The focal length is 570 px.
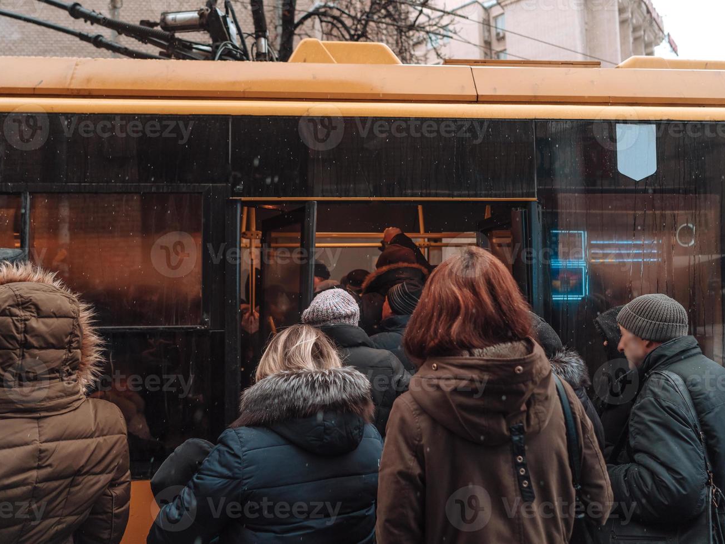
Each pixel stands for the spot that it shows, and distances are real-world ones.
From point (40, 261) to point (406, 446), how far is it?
101 inches

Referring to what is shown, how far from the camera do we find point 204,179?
3296 mm

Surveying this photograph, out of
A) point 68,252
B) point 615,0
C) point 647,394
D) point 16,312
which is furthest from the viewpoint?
point 615,0

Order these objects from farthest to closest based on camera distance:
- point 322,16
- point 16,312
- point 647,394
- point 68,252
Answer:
point 322,16 → point 68,252 → point 647,394 → point 16,312

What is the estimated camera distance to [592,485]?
5.52 feet

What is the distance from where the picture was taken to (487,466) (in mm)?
1515

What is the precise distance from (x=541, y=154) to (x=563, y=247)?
0.58 metres

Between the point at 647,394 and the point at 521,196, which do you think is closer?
the point at 647,394

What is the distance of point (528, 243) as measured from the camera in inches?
136

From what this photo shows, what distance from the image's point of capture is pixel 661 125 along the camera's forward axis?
11.7 ft

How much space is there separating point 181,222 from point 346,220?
2.88m

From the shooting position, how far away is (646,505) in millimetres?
2189

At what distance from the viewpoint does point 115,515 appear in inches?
77.8

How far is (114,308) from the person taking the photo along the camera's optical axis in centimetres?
318

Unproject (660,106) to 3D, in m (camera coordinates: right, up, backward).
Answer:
(1.89, 1.05, -3.65)

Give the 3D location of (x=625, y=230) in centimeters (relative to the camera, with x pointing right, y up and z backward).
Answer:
(161, 25, -351)

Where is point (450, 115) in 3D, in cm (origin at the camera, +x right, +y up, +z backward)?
(53, 95, -348)

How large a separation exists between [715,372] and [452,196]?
1.69 m

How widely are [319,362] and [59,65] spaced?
266 centimetres

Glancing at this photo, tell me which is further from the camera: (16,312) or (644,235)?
(644,235)

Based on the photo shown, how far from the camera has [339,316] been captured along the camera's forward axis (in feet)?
9.59

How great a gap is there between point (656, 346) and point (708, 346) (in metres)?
1.29

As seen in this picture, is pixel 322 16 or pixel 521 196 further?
pixel 322 16
